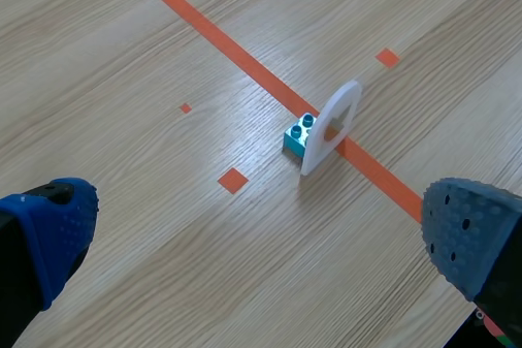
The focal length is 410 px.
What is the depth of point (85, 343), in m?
0.304
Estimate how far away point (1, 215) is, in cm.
8.5
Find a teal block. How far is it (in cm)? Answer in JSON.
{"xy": [297, 134], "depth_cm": 35.9}
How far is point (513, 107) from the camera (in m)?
0.392
